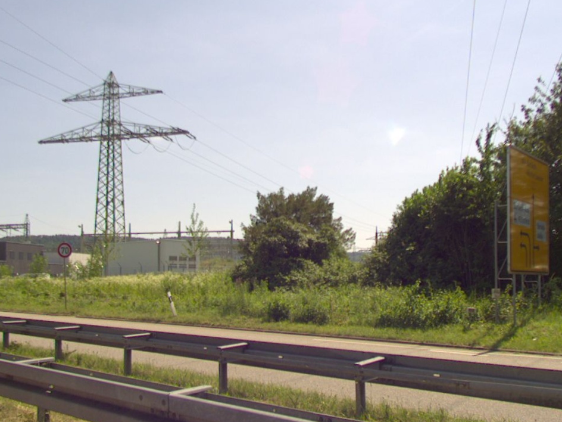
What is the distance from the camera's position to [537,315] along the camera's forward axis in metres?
17.0

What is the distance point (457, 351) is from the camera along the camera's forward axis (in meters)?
14.6

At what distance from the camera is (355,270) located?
93.2 ft

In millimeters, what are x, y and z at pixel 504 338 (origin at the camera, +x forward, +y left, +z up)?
(15358, -5799, -3223)

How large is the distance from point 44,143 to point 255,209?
4124 centimetres

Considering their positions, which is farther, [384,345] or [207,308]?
[207,308]

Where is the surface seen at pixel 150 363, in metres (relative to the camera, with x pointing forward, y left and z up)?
(10.82, 2.44, -2.76)

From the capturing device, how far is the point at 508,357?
526 inches

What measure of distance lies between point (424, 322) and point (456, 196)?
9.88 metres

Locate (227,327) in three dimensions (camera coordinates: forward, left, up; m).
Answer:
(20.48, 1.89, -3.96)

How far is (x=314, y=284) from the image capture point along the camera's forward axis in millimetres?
28603

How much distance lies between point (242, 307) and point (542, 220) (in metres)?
10.8

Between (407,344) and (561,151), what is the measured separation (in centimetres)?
1057

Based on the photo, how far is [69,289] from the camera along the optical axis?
36824mm

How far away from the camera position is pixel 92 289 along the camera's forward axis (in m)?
34.9

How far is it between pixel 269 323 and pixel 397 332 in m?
5.10

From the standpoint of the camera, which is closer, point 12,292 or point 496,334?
point 496,334

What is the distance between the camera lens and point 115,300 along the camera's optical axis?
31349 millimetres

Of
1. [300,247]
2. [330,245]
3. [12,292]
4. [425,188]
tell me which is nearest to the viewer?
[425,188]

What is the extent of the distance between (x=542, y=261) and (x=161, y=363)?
12.5m

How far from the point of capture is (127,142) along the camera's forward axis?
67.1 metres

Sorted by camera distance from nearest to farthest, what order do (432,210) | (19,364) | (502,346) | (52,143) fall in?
(19,364) → (502,346) → (432,210) → (52,143)
